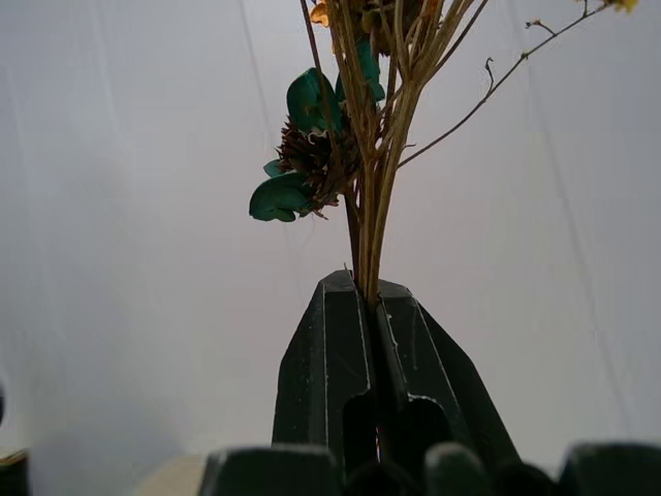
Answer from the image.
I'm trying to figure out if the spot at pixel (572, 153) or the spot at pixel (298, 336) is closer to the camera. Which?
spot at pixel (298, 336)
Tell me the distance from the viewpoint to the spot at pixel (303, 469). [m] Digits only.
0.049
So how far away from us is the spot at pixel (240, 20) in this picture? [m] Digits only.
0.657
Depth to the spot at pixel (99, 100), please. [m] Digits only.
0.796
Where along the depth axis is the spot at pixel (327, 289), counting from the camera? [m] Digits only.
0.083
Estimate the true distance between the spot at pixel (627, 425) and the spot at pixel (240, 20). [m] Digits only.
0.779
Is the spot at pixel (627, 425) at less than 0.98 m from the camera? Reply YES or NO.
YES
